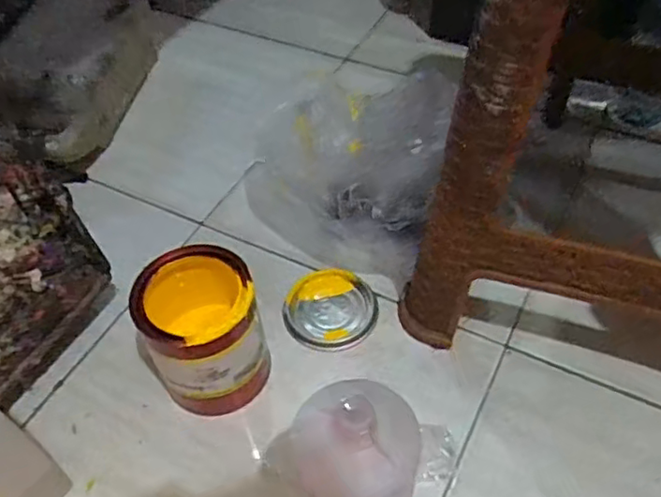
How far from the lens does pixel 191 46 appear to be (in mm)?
1055

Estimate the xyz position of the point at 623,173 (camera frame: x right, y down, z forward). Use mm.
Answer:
(377, -97, 814)

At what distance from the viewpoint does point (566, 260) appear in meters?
0.550

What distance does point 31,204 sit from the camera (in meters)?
0.555

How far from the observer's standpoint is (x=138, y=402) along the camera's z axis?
648 millimetres

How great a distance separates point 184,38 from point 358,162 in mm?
571

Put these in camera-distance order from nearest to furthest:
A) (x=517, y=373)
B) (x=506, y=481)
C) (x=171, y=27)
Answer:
1. (x=506, y=481)
2. (x=517, y=373)
3. (x=171, y=27)

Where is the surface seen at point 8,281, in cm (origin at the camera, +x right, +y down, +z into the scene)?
(-28.9, 3.0, 56.7)

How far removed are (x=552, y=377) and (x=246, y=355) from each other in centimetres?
30.6

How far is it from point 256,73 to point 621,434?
72.6cm

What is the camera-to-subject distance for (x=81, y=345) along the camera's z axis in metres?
0.686

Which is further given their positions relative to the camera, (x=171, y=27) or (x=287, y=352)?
(x=171, y=27)

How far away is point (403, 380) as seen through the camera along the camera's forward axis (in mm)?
645

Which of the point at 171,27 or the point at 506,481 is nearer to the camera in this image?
the point at 506,481

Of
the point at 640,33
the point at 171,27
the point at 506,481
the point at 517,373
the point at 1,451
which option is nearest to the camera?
the point at 1,451

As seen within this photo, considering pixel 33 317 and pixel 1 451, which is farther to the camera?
pixel 33 317

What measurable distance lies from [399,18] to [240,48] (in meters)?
0.271

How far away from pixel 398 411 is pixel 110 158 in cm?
63.1

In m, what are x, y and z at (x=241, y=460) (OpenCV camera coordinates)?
(-0.085, 0.202, 0.602)

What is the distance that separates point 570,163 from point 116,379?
628 mm

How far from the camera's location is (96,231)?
0.789m

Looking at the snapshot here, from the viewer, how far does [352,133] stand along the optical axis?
25.40 inches

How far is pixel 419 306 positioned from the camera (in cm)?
66.5
